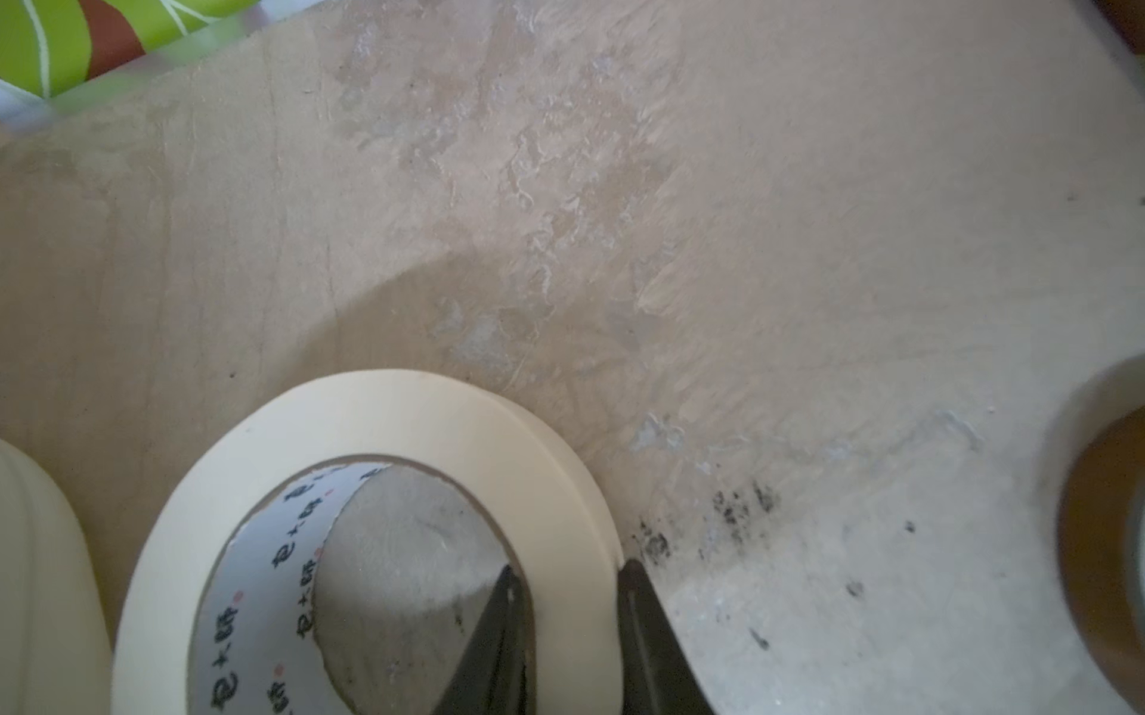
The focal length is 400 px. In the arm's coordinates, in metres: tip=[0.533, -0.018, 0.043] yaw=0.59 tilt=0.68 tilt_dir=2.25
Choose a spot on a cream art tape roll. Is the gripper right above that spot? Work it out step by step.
Cream art tape roll: pixel (216, 649)
Where the gripper would land: (572, 586)
Gap right in the picture: about -0.086 m
Gap up in the picture: about -0.016 m
Picture right, in the arm's axes = (cos(yaw), sin(yaw)) = (cos(0.59), sin(0.59)) = (0.831, 0.556)
Picture up, in the arm's axes = (-sin(yaw), cos(yaw)) = (-0.556, 0.831)
Move = gap right * picture right + gap up * picture up = -0.086 * (0.831, 0.556) + (-0.016) * (-0.556, 0.831) = (-0.063, -0.061) m
Goal = tip + move = (0.533, -0.018) + (-0.063, -0.061) = (0.470, -0.079) m
Distance to move = sqrt((-0.063)^2 + (-0.061)^2) = 0.088 m
Lined up (within 0.02 m)? 0.088 >= 0.02, so no
